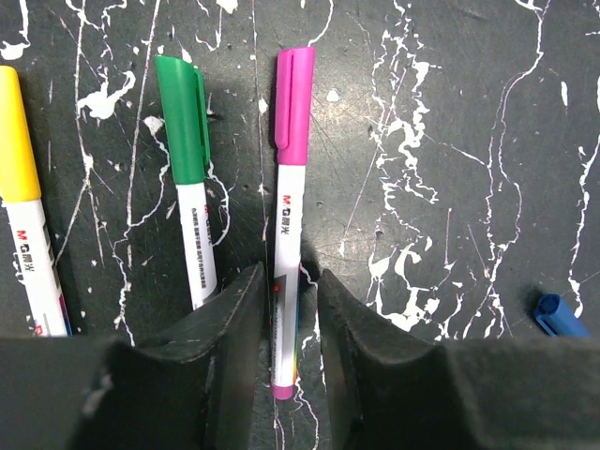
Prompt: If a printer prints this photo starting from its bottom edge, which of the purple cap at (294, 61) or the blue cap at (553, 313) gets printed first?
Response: the blue cap

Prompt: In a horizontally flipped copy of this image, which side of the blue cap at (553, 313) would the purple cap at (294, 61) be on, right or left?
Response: right

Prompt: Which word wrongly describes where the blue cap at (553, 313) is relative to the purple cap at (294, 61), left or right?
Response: left

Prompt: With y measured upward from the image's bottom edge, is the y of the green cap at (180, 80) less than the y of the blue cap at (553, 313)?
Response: no

